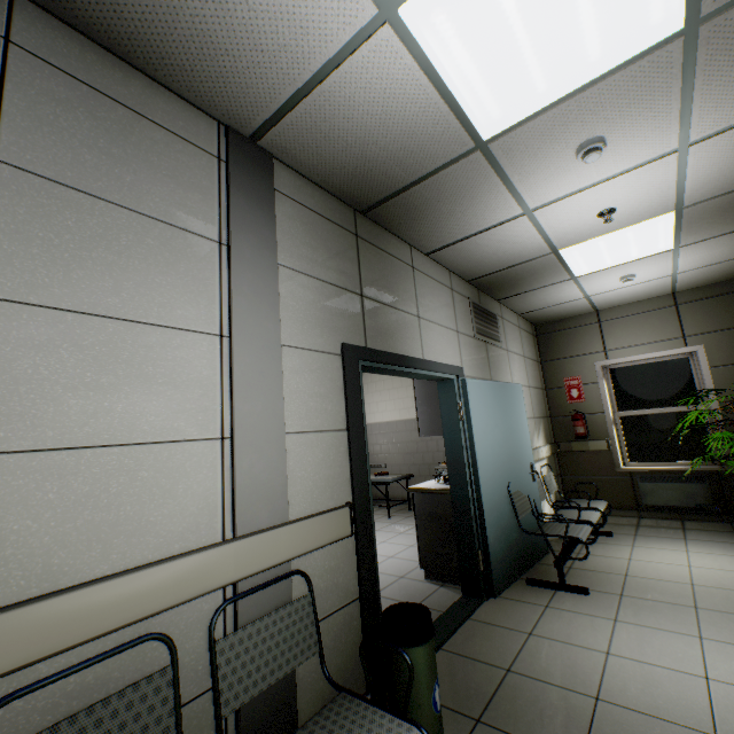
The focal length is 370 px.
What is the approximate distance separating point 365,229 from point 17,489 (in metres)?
2.55

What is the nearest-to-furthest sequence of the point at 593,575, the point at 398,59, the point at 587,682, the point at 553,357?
the point at 398,59 → the point at 587,682 → the point at 593,575 → the point at 553,357

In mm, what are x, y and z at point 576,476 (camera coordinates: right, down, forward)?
(3500, 1831, 6137)

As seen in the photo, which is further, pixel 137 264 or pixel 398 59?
pixel 398 59

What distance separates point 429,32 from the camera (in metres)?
1.62

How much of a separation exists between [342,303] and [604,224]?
2.65 metres

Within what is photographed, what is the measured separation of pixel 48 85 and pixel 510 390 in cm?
445

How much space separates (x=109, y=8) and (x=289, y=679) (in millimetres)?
2919

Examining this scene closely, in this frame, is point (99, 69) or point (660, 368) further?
point (660, 368)

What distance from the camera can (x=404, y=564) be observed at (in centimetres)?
444

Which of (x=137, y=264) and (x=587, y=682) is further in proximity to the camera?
(x=587, y=682)

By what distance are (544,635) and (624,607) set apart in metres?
0.87

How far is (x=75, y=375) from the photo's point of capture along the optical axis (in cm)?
130

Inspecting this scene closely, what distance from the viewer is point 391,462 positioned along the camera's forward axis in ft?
27.8

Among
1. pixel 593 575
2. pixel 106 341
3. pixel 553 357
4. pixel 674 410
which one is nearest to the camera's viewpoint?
pixel 106 341

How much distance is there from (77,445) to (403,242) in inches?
113

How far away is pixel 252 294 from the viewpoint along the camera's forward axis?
1920 millimetres

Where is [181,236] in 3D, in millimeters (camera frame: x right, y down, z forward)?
(-861, -605, 1705)

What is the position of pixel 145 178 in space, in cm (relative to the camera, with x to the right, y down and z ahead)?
(-98, -83, 162)

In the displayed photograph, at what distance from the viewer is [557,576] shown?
3455mm

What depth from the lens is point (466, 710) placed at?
2.08 m

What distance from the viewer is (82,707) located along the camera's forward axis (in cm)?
116

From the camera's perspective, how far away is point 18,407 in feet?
3.84
